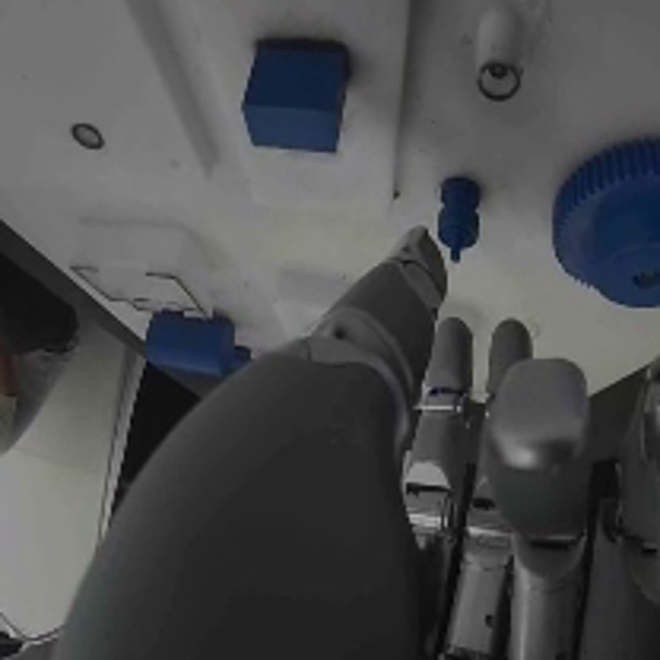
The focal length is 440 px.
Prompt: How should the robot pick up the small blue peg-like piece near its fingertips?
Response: Pinch it gently around its body between the thumb and a finger, keeping clear of its thin tip.

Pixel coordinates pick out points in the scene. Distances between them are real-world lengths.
Prompt: Quick check: how far is the point at (337, 131) from the point at (201, 169)?
Response: 70 millimeters.

Prompt: So how far is the point at (261, 337) from the point at (223, 322)?
Response: 38 millimeters.

Prompt: If you stretched a string from the gear at (642, 220) straight to the point at (544, 309), how long would it be?
Response: 95 millimeters.

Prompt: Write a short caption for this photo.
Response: Robot hand reaching toward blue parts

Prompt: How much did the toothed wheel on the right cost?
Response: The photo doesn't show its price, so I can't tell.

